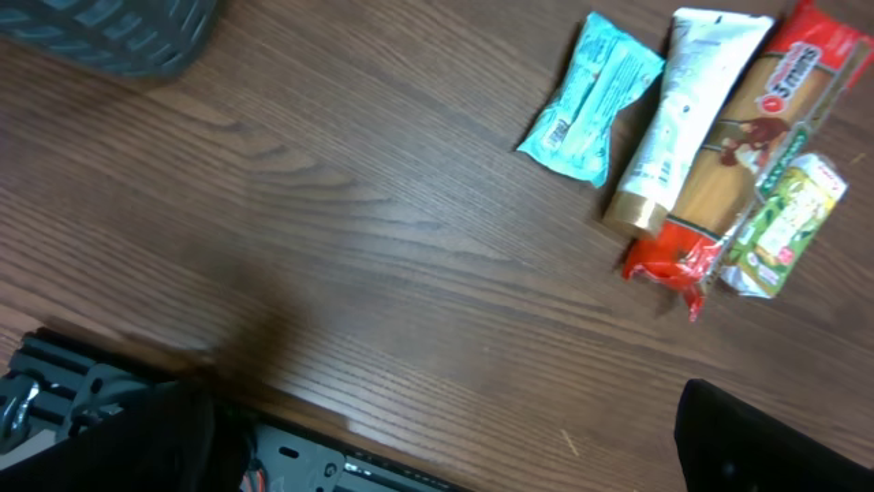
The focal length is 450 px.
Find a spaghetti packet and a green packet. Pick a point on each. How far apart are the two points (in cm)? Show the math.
Spaghetti packet: pixel (809, 67), depth ≈ 38.2 cm
Green packet: pixel (779, 231), depth ≈ 40.7 cm
Gap in the image plane ≈ 14.2 cm
Depth gap = 40.7 - 38.2 = 2.5 cm
Total distance = √(gap in the image plane² + depth gap²) = √(14.2² + 2.5²) = 14.4 cm
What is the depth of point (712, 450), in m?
0.078
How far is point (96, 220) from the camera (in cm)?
33.3
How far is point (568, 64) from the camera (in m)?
0.390
